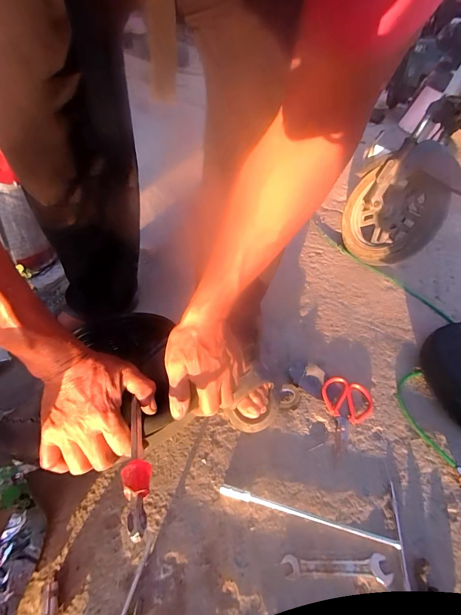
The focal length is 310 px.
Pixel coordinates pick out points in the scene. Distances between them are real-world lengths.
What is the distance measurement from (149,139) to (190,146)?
14.5cm

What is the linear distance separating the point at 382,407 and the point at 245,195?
22.54 inches

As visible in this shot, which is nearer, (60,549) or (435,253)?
(60,549)

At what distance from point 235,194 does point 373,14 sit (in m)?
0.181

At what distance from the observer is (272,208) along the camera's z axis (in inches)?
12.61

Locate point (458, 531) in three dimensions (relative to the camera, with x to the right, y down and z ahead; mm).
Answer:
(371, 366, 509)

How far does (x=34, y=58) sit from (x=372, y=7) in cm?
40.9

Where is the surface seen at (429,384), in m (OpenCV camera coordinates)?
(0.446, 0.173, 0.698)

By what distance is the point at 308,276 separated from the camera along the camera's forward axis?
1.042m

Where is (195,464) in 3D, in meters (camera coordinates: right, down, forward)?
(-0.062, 0.278, 0.551)

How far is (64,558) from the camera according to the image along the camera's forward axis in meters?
0.444

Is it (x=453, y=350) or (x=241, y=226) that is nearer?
(x=241, y=226)

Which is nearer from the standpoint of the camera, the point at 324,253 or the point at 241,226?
the point at 241,226

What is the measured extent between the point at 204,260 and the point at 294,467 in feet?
2.543

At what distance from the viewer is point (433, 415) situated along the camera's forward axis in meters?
0.669

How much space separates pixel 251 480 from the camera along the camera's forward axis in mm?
537

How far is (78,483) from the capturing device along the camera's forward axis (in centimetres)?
50.7

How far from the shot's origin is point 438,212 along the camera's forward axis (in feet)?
3.074

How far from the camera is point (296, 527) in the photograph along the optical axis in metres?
0.490

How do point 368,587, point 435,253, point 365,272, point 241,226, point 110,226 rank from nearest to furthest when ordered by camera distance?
point 241,226 < point 368,587 < point 110,226 < point 365,272 < point 435,253

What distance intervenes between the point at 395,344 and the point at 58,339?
0.801m

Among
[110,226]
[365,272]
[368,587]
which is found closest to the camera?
[368,587]

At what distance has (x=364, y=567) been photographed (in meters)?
0.460
